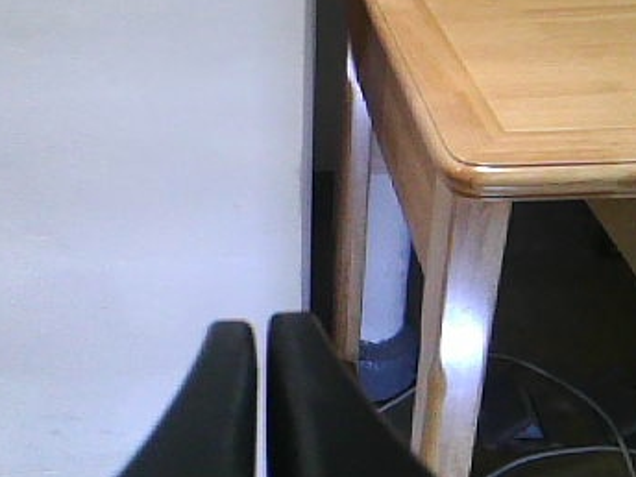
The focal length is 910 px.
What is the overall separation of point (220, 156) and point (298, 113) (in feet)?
0.279

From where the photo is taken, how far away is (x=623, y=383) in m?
1.485

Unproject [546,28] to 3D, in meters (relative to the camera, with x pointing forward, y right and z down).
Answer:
(0.725, 0.180, -0.166)

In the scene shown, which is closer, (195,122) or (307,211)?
(195,122)

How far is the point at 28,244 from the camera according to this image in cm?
89.4

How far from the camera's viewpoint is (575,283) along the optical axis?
1674 mm

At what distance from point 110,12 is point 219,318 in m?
0.355

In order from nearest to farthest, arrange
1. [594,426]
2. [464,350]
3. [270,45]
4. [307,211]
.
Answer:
[464,350] < [270,45] < [307,211] < [594,426]

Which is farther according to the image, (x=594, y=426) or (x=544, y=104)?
(x=594, y=426)

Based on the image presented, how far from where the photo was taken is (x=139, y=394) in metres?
1.025

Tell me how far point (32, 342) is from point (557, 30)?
609mm

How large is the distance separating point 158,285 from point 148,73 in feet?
0.786

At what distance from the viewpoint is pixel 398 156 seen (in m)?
0.689

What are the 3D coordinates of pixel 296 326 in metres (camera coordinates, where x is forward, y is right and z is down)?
(0.113, -0.003, 0.011)

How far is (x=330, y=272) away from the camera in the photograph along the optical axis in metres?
1.181

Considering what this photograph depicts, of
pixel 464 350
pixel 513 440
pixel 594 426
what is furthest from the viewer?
pixel 594 426

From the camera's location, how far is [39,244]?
896 millimetres

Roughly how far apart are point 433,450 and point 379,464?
0.610m

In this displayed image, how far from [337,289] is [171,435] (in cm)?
108.2

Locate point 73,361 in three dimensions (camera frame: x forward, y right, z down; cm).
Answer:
(98.6, -26.2, 13.2)

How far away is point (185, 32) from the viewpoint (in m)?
0.787

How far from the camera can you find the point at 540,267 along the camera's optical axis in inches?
67.41

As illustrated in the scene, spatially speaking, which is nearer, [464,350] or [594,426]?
[464,350]
